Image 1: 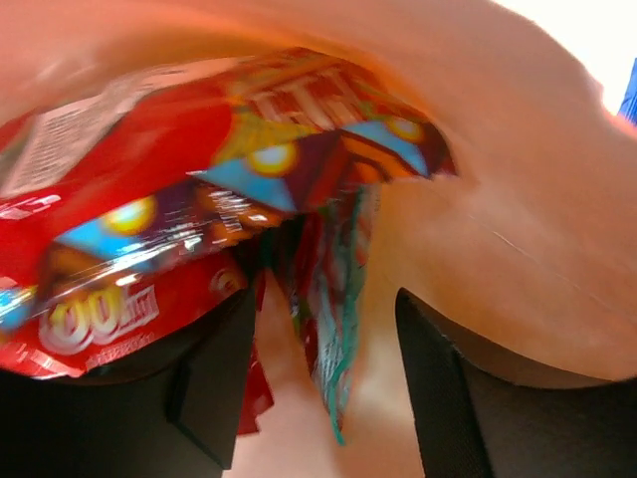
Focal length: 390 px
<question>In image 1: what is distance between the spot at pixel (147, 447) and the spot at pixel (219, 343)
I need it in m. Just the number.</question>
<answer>0.040</answer>
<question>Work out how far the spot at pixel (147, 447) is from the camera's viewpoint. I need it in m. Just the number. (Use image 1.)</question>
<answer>0.063</answer>
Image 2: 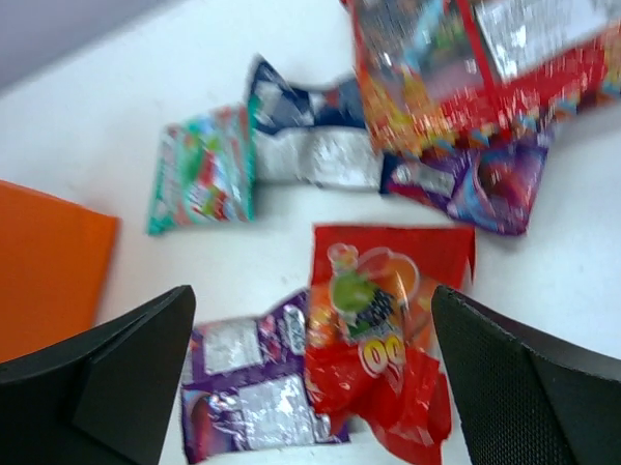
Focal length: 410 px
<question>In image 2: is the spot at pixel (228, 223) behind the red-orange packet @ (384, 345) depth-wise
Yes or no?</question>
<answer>Yes</answer>
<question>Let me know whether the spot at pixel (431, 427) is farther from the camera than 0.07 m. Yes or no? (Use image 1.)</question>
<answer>Yes</answer>
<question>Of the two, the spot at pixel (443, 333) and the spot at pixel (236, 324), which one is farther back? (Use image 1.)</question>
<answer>spot at pixel (236, 324)</answer>
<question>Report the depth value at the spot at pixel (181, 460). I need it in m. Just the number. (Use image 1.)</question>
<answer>0.076</answer>
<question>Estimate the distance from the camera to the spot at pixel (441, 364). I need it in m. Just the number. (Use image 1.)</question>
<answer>0.090</answer>
